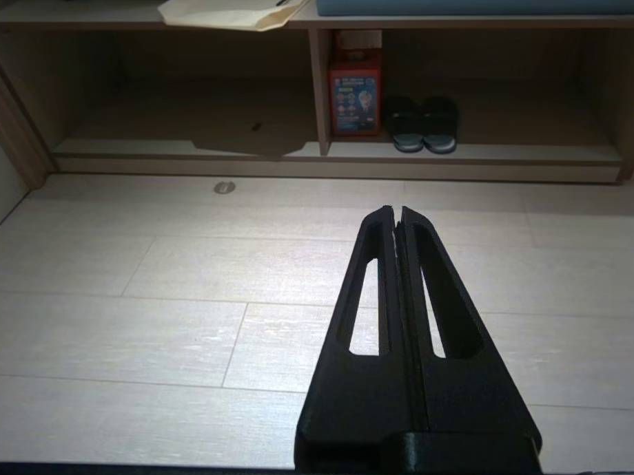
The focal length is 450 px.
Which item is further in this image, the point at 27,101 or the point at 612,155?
the point at 27,101

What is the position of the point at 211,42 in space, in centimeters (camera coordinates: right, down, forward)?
(-35.3, -66.3, 155.4)

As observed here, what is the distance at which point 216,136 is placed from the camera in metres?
1.34

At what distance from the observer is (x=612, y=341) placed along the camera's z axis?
2.663 feet

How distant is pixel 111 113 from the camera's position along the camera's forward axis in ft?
4.84

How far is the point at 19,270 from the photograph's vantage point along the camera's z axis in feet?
3.61

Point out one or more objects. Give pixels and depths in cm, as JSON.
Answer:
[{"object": "shoe shelf", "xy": [464, 152], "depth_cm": 118.5}]

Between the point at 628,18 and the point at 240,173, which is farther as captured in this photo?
the point at 240,173

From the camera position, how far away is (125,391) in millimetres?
839

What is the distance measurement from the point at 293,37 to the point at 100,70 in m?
0.64

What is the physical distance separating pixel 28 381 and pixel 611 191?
139.7 cm

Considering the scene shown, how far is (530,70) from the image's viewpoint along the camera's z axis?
4.718ft

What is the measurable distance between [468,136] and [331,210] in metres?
0.45

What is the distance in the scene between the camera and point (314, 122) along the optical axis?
53.28 inches

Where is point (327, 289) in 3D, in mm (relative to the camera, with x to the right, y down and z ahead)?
(25, 112, 971)

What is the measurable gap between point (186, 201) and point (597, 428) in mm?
1059

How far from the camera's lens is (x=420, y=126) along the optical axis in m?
1.24

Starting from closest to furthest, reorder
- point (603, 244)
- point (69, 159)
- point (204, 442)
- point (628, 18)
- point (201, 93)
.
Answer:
point (204, 442) → point (628, 18) → point (603, 244) → point (69, 159) → point (201, 93)
